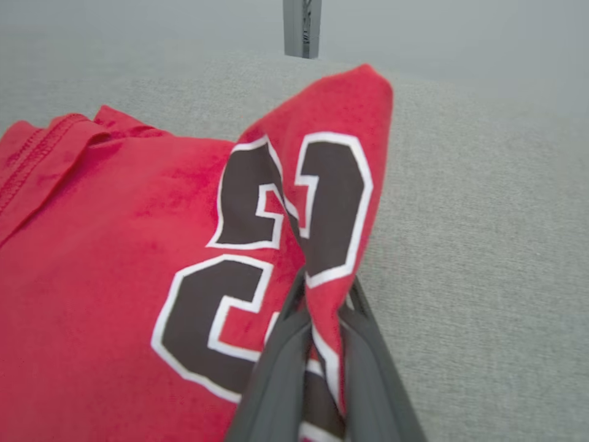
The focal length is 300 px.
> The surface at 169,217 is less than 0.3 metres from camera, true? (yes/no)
yes
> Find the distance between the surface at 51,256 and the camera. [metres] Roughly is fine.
about 0.16 metres
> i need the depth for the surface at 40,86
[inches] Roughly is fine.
about 11 inches
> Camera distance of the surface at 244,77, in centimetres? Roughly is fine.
about 29 centimetres
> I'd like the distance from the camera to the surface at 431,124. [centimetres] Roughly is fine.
about 26 centimetres
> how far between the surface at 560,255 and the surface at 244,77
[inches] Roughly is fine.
about 11 inches
